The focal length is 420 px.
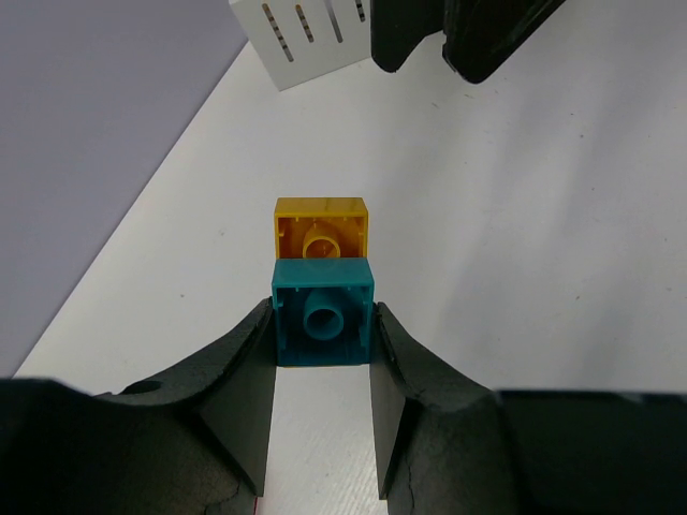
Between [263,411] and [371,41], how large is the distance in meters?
0.153

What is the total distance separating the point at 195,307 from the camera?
45.4 cm

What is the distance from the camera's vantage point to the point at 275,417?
38.8 cm

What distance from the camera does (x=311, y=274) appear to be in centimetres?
13.3

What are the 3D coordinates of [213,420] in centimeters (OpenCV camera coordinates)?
(-2.1, 2.7, 7.0)

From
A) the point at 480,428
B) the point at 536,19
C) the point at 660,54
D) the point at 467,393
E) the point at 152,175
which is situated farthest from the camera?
the point at 152,175

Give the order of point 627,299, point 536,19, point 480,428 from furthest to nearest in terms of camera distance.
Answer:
point 627,299
point 536,19
point 480,428

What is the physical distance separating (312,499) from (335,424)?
0.208ft

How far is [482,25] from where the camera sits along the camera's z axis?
10.4cm

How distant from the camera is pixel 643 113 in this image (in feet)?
1.298

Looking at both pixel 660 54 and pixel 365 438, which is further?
pixel 660 54

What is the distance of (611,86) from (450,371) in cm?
45.5

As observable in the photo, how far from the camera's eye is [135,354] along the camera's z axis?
0.453 m

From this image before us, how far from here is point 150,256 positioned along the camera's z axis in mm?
495

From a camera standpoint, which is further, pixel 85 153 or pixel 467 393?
pixel 85 153

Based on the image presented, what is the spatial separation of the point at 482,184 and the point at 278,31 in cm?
27.5

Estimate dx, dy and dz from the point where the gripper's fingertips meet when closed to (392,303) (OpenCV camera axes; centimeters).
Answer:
(5.3, 2.3, 24.7)

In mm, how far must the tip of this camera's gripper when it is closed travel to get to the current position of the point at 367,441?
253

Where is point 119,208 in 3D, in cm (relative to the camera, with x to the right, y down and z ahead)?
(-27.9, -6.5, 52.3)

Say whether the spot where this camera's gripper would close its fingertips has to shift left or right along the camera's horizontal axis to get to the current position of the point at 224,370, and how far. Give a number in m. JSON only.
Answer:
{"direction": "left", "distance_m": 0.018}

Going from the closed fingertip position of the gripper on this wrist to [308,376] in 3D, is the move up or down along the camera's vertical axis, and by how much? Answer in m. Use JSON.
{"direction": "down", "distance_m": 0.091}

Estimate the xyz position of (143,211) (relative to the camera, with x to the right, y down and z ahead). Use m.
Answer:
(-0.249, -0.061, 0.524)

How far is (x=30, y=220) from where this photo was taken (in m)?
0.442

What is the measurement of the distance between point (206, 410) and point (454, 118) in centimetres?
44.6

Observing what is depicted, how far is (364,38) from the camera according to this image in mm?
487

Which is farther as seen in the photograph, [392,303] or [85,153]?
[85,153]

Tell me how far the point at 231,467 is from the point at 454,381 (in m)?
0.047
